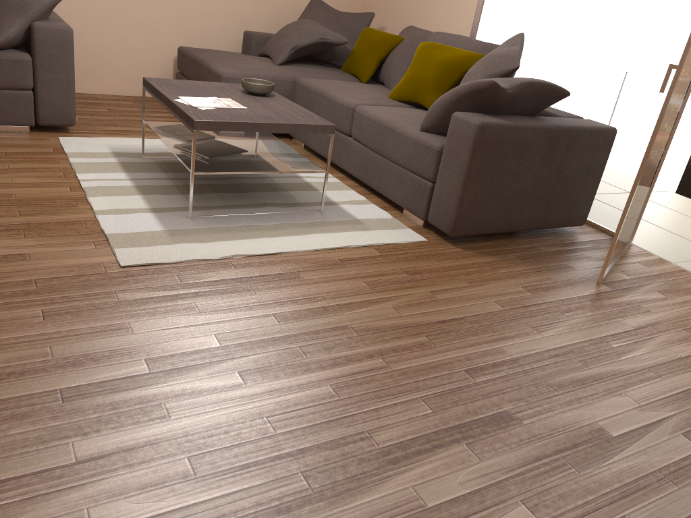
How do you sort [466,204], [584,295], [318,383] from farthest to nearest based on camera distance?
1. [466,204]
2. [584,295]
3. [318,383]

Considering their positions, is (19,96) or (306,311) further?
(19,96)

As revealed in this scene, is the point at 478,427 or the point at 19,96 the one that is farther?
the point at 19,96

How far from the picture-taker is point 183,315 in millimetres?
2434

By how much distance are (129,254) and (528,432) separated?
1.92 metres

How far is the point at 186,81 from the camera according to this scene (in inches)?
159

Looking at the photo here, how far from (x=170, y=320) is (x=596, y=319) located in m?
2.06

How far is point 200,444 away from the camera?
1.80 m

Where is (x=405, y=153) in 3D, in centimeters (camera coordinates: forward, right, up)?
(386, 39, 68)

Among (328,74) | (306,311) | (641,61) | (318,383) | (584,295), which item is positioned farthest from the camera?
(328,74)

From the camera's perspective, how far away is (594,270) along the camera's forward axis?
363cm

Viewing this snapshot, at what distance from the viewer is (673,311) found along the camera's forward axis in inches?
129

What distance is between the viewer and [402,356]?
242cm

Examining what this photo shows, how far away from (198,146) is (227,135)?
45 cm

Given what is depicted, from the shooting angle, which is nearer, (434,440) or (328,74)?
(434,440)

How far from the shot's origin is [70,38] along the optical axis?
4.16 meters

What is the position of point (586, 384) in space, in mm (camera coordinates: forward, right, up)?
(2449, 984, -515)

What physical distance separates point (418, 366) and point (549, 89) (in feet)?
7.06

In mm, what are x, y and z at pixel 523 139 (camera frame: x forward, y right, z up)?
(3517, 1049, 700)

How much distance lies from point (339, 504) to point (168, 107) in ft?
8.57

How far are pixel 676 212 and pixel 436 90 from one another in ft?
8.08

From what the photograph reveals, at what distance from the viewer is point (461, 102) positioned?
11.7 feet

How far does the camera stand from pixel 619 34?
13.6ft
